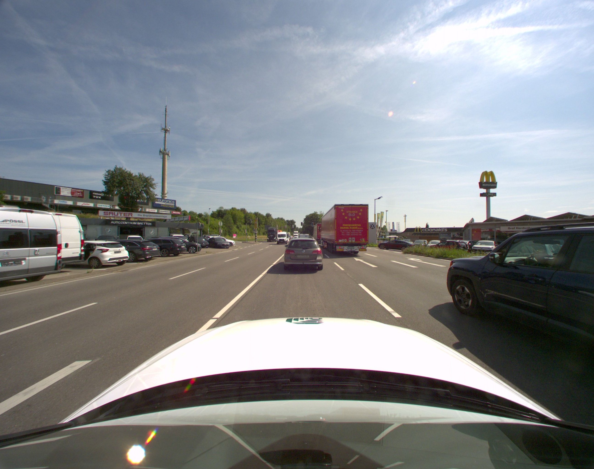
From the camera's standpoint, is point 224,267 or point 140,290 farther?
point 224,267

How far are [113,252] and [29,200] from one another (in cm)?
6502

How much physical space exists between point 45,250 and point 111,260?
162 inches

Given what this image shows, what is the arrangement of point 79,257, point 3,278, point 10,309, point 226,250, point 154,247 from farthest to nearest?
point 226,250 > point 154,247 > point 79,257 > point 3,278 > point 10,309

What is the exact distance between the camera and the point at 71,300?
570 centimetres

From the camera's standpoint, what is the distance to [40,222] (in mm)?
8174

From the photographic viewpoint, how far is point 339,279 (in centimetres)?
767

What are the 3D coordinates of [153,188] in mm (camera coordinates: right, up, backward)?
(-36489, 11014, -55078)

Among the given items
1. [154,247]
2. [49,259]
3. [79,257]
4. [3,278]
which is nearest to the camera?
[3,278]

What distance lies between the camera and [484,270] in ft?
12.4

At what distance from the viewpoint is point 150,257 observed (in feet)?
50.3

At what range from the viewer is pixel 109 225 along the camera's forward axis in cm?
2615

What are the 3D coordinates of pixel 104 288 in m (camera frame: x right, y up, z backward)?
(-6.28, -1.74, -7.10)

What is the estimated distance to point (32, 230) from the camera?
7907 mm

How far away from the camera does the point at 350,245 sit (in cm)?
2025

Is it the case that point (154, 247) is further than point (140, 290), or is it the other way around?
point (154, 247)

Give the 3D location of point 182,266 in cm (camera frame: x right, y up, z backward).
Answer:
(-652, -182, -1222)

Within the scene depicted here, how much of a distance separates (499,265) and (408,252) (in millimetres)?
16801

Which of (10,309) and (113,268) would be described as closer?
(10,309)

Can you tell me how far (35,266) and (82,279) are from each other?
1329 millimetres

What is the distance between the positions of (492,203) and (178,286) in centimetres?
5022

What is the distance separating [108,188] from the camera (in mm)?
46046

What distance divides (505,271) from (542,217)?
30.1 metres
